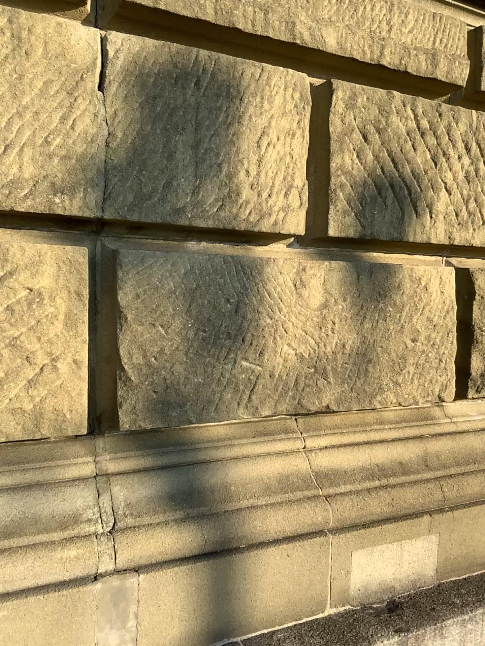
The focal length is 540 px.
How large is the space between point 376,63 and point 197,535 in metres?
1.40

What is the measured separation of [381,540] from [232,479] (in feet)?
1.62

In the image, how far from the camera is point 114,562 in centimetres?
121

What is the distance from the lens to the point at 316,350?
1.54 m

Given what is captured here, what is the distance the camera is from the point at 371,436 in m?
1.70

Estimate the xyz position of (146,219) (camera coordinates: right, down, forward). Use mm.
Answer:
(-230, -233, 1302)

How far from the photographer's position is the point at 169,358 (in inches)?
53.0

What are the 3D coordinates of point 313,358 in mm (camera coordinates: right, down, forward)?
(205, 121, 1536)

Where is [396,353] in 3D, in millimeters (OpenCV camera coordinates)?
(484, 117, 1681)

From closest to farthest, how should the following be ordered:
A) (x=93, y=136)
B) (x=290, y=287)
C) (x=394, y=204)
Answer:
(x=93, y=136), (x=290, y=287), (x=394, y=204)

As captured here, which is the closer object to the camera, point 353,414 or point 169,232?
point 169,232

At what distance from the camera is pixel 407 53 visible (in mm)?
1621

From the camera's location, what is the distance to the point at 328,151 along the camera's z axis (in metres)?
1.53

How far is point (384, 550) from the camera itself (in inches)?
61.5

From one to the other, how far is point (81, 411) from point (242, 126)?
83cm

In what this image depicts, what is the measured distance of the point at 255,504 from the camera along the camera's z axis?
140 cm

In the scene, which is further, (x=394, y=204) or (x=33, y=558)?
(x=394, y=204)

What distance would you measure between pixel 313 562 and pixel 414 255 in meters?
0.98

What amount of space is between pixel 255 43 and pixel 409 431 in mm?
1275

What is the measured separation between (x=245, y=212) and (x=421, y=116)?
0.69m

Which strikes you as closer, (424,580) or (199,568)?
(199,568)

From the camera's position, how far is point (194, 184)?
1354 millimetres

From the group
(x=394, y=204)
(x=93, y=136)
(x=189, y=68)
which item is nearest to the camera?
(x=93, y=136)
